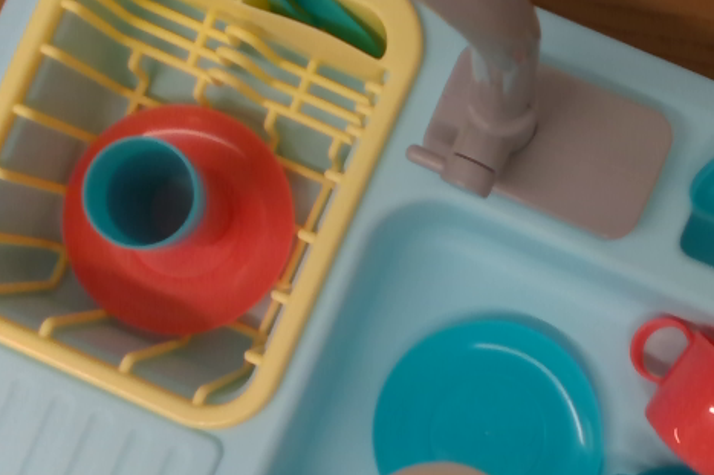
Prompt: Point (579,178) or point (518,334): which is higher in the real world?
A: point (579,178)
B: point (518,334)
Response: A

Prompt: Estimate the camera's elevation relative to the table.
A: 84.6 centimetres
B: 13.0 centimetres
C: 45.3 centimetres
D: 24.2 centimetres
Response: C

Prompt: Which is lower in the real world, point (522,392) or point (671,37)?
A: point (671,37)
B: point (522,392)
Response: A

